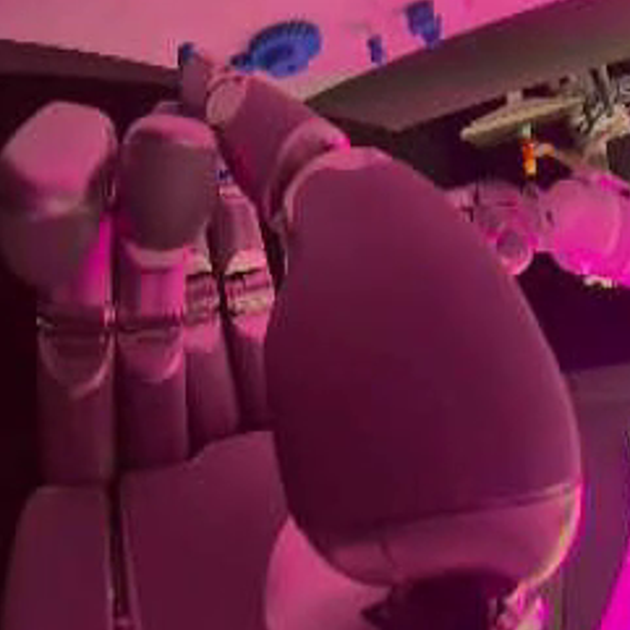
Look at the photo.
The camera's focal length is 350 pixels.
[request] Let me know the depth of the point at (241,43). Measure in mm. Leave out the unit.
[reply] 228
[request] Looking at this photo, is the point at (111,14) farther from the camera than the point at (584,19)? True or false?
[reply] False.
[request] What's farther from the viewpoint: the point at (14,6) or the point at (267,32)?
[reply] point at (267,32)
[request] What's the depth to the point at (87,35)? Measure in mm. Leave out the unit.
[reply] 159
[request] How far from the camera would you say the point at (335,11) is? Measure in mm. Leave out the unit.
[reply] 215
[request] Work out how far the point at (14,6) is from the point at (87,35). Measure in mm. Leave out the unit.
[reply] 56
[request] Estimate how far the point at (241,43) lies from the point at (584,19) in the physical scene. Measure in mm. Leave out the unit.
[reply] 406
[request] how far is the point at (111,14) from the point at (335,11) in real life
Measure in mm. Leave out the unit.
[reply] 159
